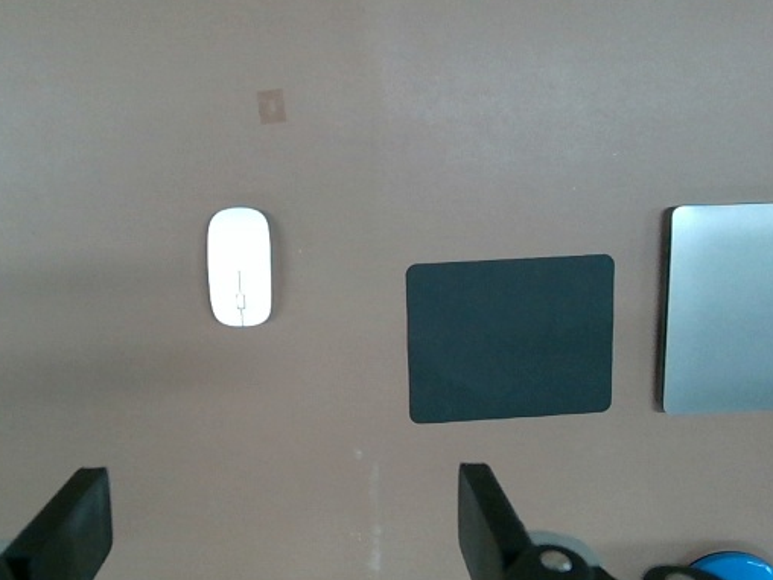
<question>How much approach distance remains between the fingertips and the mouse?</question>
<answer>38.7 cm.</answer>
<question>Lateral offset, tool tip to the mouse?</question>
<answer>Left: 6.9 cm.</answer>
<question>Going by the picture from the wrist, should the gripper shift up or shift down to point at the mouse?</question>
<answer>Up.</answer>
